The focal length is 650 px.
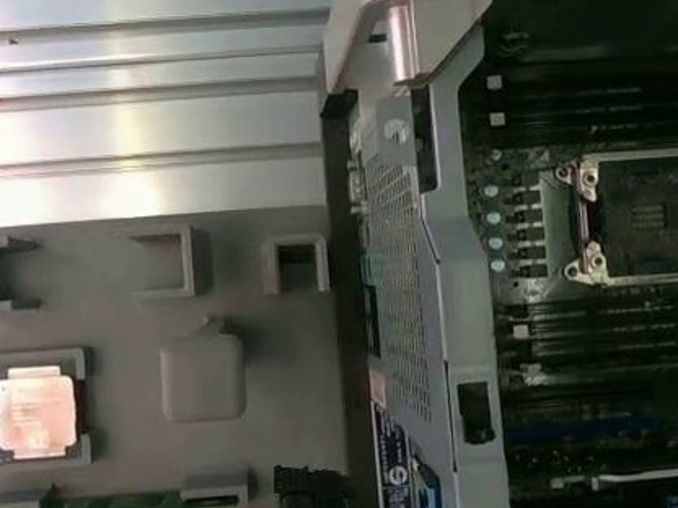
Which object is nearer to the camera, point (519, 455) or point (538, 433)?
point (519, 455)

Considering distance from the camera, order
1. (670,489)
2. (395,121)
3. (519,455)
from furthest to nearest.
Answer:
1. (519,455)
2. (670,489)
3. (395,121)

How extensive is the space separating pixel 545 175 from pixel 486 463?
0.690 feet

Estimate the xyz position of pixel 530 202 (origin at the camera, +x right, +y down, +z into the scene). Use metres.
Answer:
(0.106, -0.029, 0.371)

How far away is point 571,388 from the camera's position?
1.226ft

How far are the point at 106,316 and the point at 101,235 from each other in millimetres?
46

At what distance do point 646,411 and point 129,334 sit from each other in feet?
0.966

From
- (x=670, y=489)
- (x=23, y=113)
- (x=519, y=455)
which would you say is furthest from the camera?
(x=23, y=113)

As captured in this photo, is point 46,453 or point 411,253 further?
point 46,453

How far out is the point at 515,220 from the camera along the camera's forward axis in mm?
372

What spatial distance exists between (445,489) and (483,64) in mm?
236

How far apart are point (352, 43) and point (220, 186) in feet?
0.474

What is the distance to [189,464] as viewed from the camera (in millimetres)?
358

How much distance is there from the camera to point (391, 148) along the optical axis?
229 millimetres

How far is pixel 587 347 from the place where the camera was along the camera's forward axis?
0.375 meters

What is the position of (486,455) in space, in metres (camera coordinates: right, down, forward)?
(0.047, 0.064, 0.212)

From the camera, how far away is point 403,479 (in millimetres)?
361

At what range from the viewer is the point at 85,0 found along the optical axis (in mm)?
366

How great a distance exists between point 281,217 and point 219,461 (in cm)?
14.3

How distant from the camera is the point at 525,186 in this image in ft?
1.222

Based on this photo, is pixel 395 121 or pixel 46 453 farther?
pixel 46 453

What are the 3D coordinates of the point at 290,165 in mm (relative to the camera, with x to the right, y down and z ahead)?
(-29, -52, 377)

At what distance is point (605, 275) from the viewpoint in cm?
37.8
